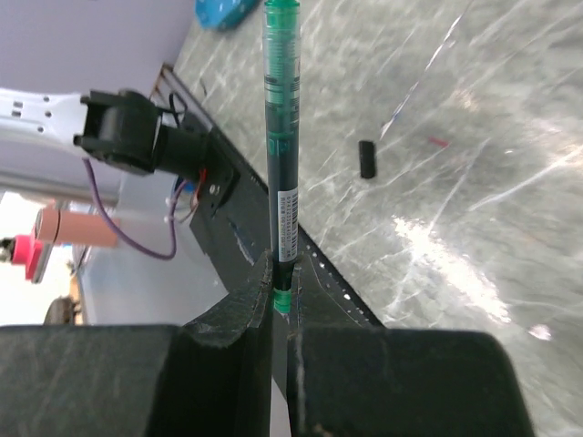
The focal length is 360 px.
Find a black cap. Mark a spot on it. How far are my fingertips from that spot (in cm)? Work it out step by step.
Where the fingertips would meet: at (285, 261), depth ≈ 14.9 cm
Black cap: at (367, 149), depth ≈ 29.6 cm
Forward = object depth − fingertip depth = 29.6 − 14.9 = 14.7 cm
Right of the fingertips ≈ 6.3 cm
Down from the fingertips ≈ -7.4 cm
Total distance = √(forward² + right² + down²) = √(14.7² + 6.3² + (-7.4)²) = 17.6 cm
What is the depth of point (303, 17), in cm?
39.5
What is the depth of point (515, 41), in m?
0.230
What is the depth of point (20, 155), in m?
0.628
